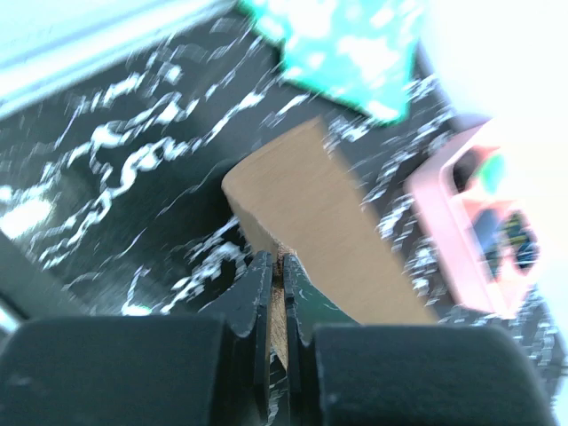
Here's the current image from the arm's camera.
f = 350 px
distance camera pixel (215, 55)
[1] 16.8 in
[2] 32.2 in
[1]

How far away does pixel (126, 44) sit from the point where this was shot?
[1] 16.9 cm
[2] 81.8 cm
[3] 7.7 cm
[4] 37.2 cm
[4]

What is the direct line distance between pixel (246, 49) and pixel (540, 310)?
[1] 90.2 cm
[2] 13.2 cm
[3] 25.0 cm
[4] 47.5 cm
[1]

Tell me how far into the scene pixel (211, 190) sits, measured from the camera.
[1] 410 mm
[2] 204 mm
[1]

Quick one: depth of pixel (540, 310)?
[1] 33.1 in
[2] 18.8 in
[1]

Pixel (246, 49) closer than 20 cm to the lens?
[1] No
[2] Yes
[1]

